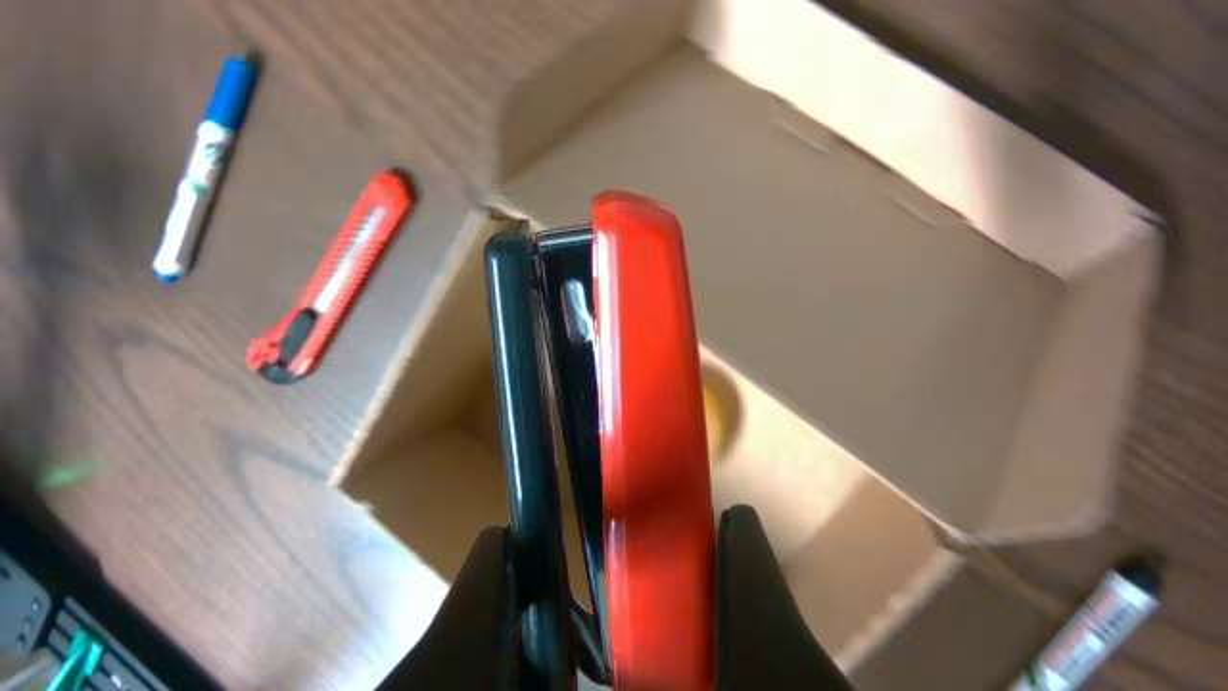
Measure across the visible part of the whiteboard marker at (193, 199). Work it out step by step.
Real size ≈ 14.1 cm
Edges: (164, 281), (244, 57)
Size in the image = sqrt((244 - 164)^2 + (281 - 57)^2) = 238 px
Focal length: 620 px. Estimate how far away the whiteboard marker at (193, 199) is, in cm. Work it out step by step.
Depth = focal length * real size / size in the image = 620 * 14.1 / 238 = 36.7 cm
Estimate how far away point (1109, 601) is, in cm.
25.9
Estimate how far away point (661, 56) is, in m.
0.273
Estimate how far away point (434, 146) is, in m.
0.323
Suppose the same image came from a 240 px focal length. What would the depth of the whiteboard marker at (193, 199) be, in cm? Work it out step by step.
Depth = focal length * real size / size in the image = 240 * 14.1 / 238 = 14.2 cm
